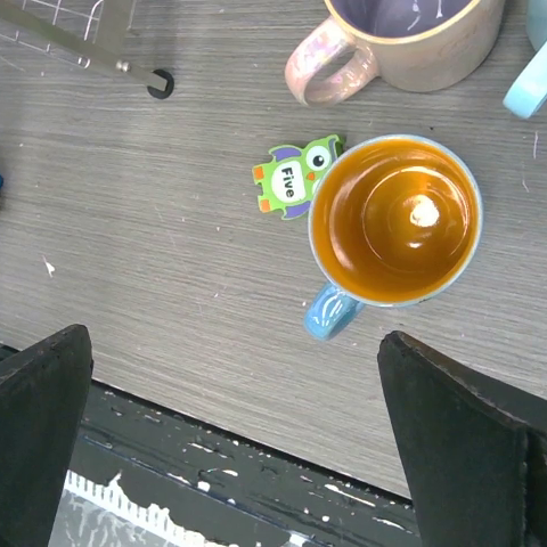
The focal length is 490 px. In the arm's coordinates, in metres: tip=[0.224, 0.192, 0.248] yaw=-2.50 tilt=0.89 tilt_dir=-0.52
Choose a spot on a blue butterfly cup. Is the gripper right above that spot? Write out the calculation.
Blue butterfly cup: pixel (335, 295)
Spot straight below the gripper: (343, 294)
Gap right in the image ≈ -0.004 m
Gap up in the image ≈ -0.001 m
Image right, in the arm's axes = (cos(yaw), sin(yaw)) = (cos(-2.50), sin(-2.50)) = (-0.801, -0.598)
Image up, in the arm's axes = (-sin(yaw), cos(yaw)) = (0.598, -0.801)
Move = gap right × image right + gap up × image up = -0.004 × (-0.801, -0.598) + (-0.001) × (0.598, -0.801) = (0.003, 0.003) m
New position = tip + move = (0.224, 0.192) + (0.003, 0.003) = (0.227, 0.195) m
Length of the move = √(0.003² + 0.003²) = 0.004 m
Lined up (within 0.02 m)? 0.004 < 0.02, so yes
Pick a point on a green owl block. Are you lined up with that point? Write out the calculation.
Green owl block: pixel (287, 177)
Spot straight below the gripper: (343, 294)
Gap right in the image ≈ -0.063 m
Gap up in the image ≈ 0.076 m
Image right, in the arm's axes = (cos(yaw), sin(yaw)) = (cos(-2.50), sin(-2.50)) = (-0.801, -0.598)
Image up, in the arm's axes = (-sin(yaw), cos(yaw)) = (0.598, -0.801)
Move = gap right × image right + gap up × image up = -0.063 × (-0.801, -0.598) + 0.076 × (0.598, -0.801) = (0.096, -0.023) m
New position = tip + move = (0.224, 0.192) + (0.096, -0.023) = (0.320, 0.169) m
Length of the move = √(0.096² + (-0.023)²) = 0.099 m
Lined up (within 0.02 m)? 0.099 ≥ 0.02, so no
